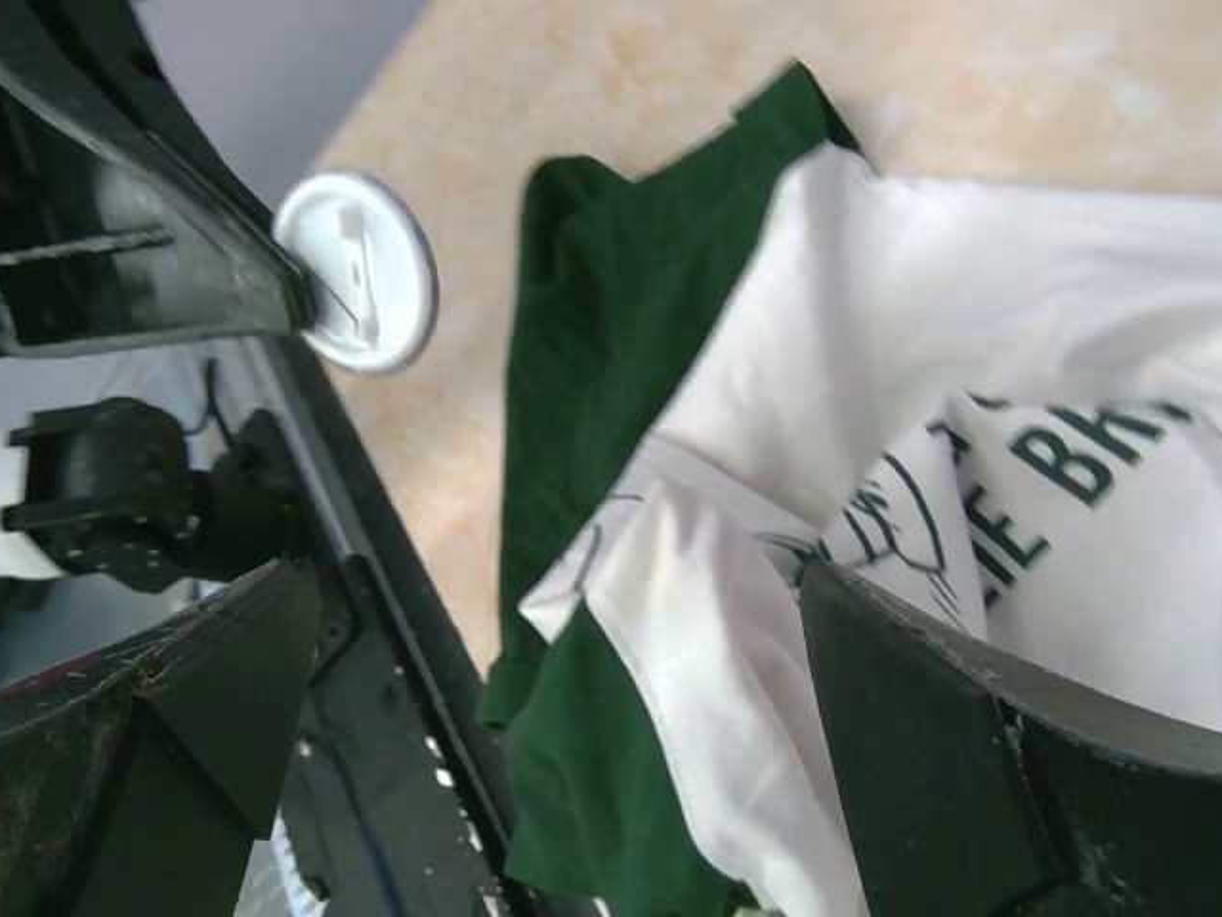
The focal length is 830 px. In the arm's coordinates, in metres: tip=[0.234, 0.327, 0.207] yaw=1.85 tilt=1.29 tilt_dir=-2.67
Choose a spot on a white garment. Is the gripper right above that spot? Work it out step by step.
White garment: pixel (1173, 572)
Where the gripper would land: (712, 628)
Error right in the image ≈ 0.098 m
Error up in the image ≈ 0.021 m
Image right, in the arm's axes = (cos(yaw), sin(yaw)) = (cos(1.85), sin(1.85)) = (-0.276, 0.961)
Image up, in the arm's axes = (-sin(yaw), cos(yaw)) = (-0.961, -0.276)
Move = error right · image right + error up · image up = 0.098 · (-0.276, 0.961) + 0.021 · (-0.961, -0.276) = (-0.047, 0.088) m
Goal = tip + move = (0.234, 0.327) + (-0.047, 0.088) = (0.187, 0.415) m
Length of the move = √((-0.047)² + 0.088²) = 0.100 m
Lined up (within 0.02 m)? 0.100 ≥ 0.02, so no
